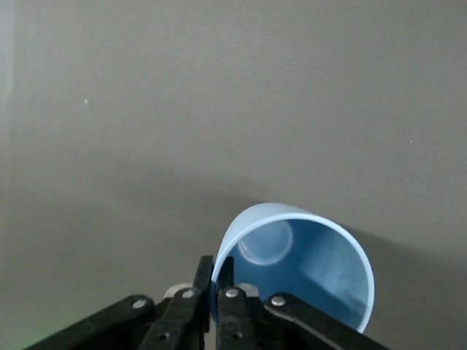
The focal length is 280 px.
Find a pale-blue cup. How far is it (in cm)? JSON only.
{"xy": [314, 270], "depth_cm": 19.1}
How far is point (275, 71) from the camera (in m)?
0.25
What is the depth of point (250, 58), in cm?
25.5
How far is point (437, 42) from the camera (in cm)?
20.2
